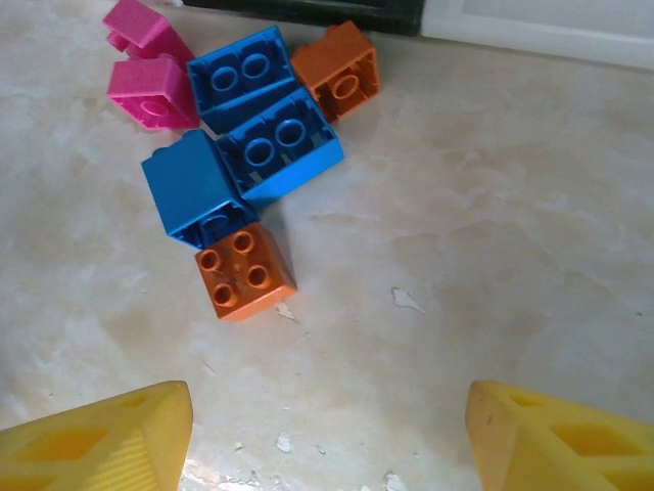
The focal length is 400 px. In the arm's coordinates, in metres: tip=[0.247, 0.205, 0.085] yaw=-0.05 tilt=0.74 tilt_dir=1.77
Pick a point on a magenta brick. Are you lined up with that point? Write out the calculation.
Magenta brick: pixel (153, 91)
Spot straight below the gripper: (369, 382)
Offset right in the image ≈ -0.089 m
Offset up in the image ≈ 0.128 m
Image right, in the arm's axes = (cos(yaw), sin(yaw)) = (cos(-0.05), sin(-0.05)) = (0.999, -0.050)
Image up, in the arm's axes = (-sin(yaw), cos(yaw)) = (0.050, 0.999)
Move = offset right * image right + offset up * image up = -0.089 * (0.999, -0.050) + 0.128 * (0.050, 0.999) = (-0.083, 0.132) m
Target = tip + move = (0.247, 0.205) + (-0.083, 0.132) = (0.164, 0.337) m
Distance to move = sqrt((-0.083)^2 + 0.132^2) = 0.156 m
Lined up (within 0.02 m)? 0.156 >= 0.02, so no
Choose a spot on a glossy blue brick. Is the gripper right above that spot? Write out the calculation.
Glossy blue brick: pixel (200, 207)
Spot straight below the gripper: (369, 382)
Offset right in the image ≈ -0.062 m
Offset up in the image ≈ 0.069 m
Image right, in the arm's axes = (cos(yaw), sin(yaw)) = (cos(-0.05), sin(-0.05)) = (0.999, -0.050)
Image up, in the arm's axes = (-sin(yaw), cos(yaw)) = (0.050, 0.999)
Move = offset right * image right + offset up * image up = -0.062 * (0.999, -0.050) + 0.069 * (0.050, 0.999) = (-0.058, 0.072) m
Target = tip + move = (0.247, 0.205) + (-0.058, 0.072) = (0.189, 0.277) m
Distance to move = sqrt((-0.058)^2 + 0.072^2) = 0.092 m
Lined up (within 0.02 m)? 0.092 >= 0.02, so no
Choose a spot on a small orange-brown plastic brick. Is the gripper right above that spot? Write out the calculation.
Small orange-brown plastic brick: pixel (337, 69)
Spot straight below the gripper: (369, 382)
Offset right in the image ≈ -0.004 m
Offset up in the image ≈ 0.125 m
Image right, in the arm's axes = (cos(yaw), sin(yaw)) = (cos(-0.05), sin(-0.05)) = (0.999, -0.050)
Image up, in the arm's axes = (-sin(yaw), cos(yaw)) = (0.050, 0.999)
Move = offset right * image right + offset up * image up = -0.004 * (0.999, -0.050) + 0.125 * (0.050, 0.999) = (0.002, 0.125) m
Target = tip + move = (0.247, 0.205) + (0.002, 0.125) = (0.249, 0.330) m
Distance to move = sqrt(0.002^2 + 0.125^2) = 0.125 m
Lined up (within 0.02 m)? 0.125 >= 0.02, so no
